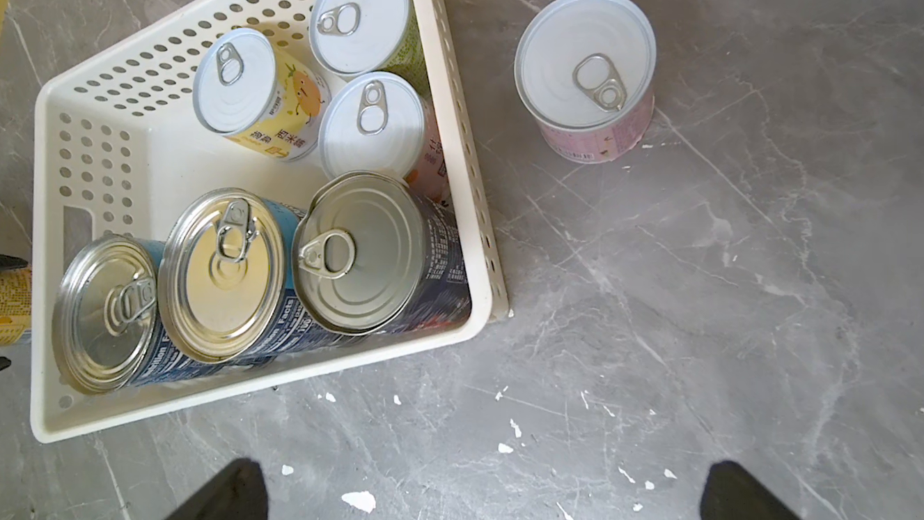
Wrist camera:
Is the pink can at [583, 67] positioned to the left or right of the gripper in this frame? Right.
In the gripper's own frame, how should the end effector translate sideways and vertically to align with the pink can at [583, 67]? 60 millimeters to the right / 41 millimeters up.
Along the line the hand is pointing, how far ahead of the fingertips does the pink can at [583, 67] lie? About 200 millimeters.
